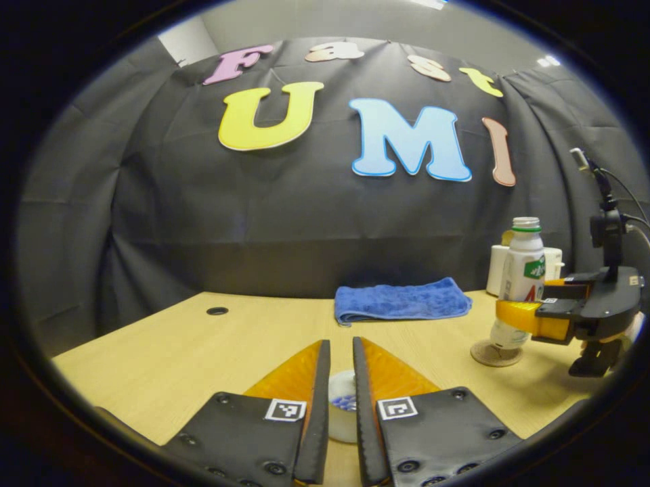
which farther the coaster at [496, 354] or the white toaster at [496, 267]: white toaster
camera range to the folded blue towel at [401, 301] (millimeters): 481
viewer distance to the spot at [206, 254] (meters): 0.614
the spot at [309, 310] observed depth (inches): 20.9
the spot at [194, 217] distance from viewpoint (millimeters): 596
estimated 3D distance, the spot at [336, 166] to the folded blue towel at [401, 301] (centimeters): 45.3
